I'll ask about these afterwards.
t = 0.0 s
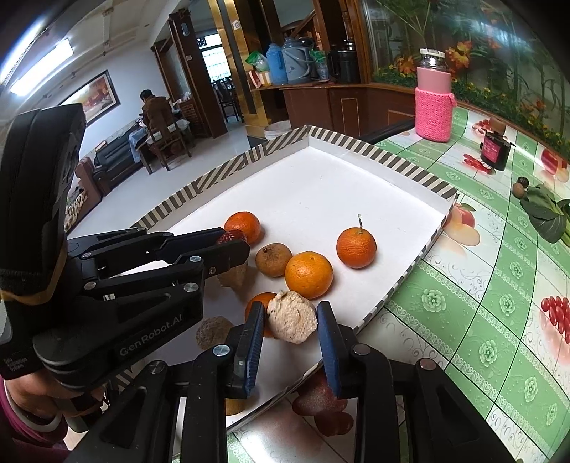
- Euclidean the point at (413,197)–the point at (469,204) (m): 0.085
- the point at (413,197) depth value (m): 0.207
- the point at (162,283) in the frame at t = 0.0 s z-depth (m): 0.095
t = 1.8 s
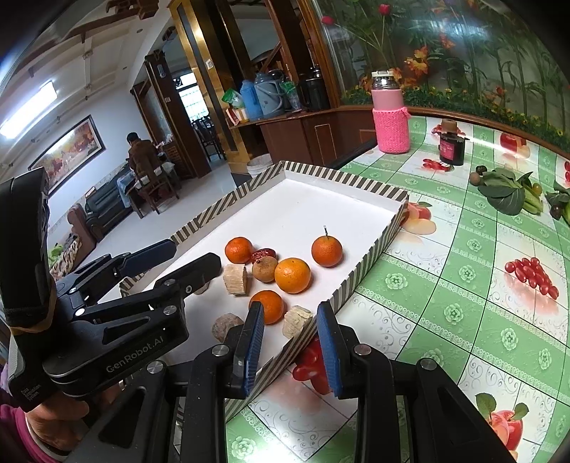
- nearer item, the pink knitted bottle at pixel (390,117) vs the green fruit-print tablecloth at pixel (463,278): green fruit-print tablecloth
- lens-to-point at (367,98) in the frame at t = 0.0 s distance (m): 1.046
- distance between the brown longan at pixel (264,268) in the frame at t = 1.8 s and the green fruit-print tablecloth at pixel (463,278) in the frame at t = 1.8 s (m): 0.206
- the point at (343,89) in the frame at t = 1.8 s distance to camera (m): 1.101
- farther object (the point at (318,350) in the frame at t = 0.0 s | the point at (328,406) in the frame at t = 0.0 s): point at (318,350) in the frame at t = 0.0 s
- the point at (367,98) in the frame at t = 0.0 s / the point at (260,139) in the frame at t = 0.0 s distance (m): 1.246
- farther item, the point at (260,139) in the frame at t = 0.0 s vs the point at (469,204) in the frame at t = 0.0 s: point at (260,139) in the frame at t = 0.0 s
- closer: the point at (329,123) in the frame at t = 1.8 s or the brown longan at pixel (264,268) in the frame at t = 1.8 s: brown longan at pixel (264,268) in the frame at t = 1.8 s
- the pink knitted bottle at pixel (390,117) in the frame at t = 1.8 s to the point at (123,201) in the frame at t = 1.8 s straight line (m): 3.806
